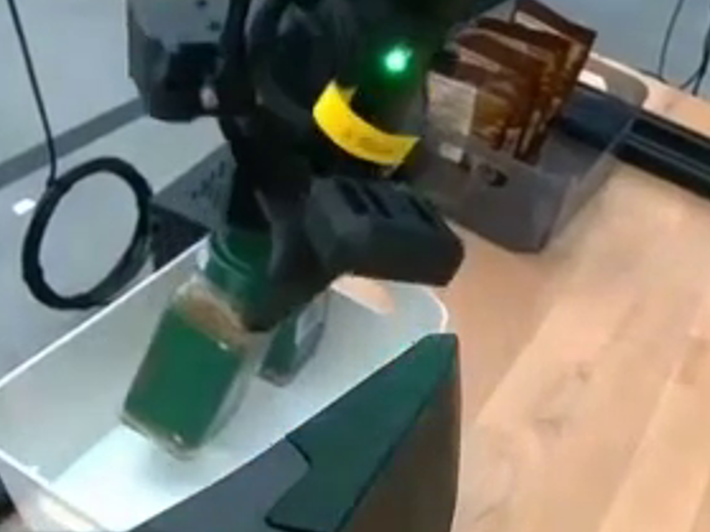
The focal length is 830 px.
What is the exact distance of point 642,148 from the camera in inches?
28.39

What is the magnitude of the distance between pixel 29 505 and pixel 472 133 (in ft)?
1.192

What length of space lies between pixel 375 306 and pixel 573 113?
1.055ft

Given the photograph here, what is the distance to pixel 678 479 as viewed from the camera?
0.474 meters

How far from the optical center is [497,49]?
59.7 centimetres

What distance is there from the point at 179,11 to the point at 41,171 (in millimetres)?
1777

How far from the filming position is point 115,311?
431mm

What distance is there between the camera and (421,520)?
0.085 metres

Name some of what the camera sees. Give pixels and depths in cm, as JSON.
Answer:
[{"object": "jar", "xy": [192, 357], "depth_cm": 40.1}]

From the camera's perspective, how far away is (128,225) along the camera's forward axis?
1.763m

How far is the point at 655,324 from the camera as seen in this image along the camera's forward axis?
0.572m

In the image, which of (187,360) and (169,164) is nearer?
(187,360)

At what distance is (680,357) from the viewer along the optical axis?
0.550m

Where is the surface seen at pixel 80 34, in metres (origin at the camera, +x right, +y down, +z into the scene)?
(-0.739, -0.642, 2.446)

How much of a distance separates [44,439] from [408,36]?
262 millimetres

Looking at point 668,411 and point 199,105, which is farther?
point 668,411

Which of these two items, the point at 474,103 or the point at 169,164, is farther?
the point at 169,164

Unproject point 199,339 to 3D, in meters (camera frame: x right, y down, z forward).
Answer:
(-0.068, 0.033, 0.397)
